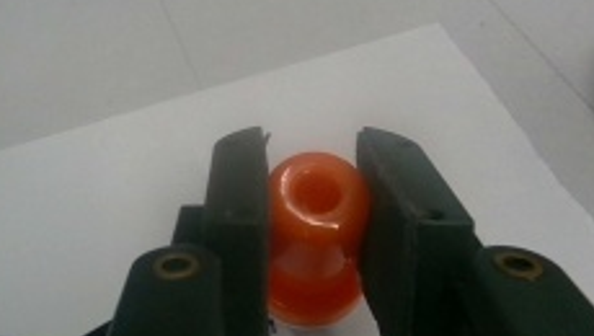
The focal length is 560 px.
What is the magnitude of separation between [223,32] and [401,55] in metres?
0.05

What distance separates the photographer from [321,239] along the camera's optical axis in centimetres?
9.2

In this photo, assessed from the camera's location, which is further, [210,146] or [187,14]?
[187,14]

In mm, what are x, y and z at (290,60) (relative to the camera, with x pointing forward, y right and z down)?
(153, -2, -30)

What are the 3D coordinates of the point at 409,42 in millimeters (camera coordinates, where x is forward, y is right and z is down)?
(159, 31, -35)

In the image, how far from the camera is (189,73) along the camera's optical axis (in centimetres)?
14.9

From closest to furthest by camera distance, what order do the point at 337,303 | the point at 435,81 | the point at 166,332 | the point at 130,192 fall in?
the point at 166,332 → the point at 337,303 → the point at 130,192 → the point at 435,81

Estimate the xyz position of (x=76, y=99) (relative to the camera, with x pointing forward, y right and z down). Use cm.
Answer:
(14.2, -5.7, -1.8)

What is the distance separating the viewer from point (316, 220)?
0.302 feet

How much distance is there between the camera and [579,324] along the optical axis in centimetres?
6.5

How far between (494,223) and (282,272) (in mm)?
57

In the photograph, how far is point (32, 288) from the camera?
0.12 meters

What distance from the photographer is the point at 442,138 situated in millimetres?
142

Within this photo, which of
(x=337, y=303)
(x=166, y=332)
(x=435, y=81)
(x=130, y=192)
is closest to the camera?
(x=166, y=332)

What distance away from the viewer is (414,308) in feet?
0.26

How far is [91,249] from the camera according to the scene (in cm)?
12.0

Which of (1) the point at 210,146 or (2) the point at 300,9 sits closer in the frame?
(1) the point at 210,146

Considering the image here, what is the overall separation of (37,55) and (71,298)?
72 millimetres

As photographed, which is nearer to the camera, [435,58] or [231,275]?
[231,275]

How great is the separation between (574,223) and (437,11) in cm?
7.2

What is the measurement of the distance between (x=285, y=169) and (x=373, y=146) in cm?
1.7

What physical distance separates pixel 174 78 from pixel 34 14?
0.05 meters

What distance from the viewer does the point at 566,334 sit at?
6.3cm
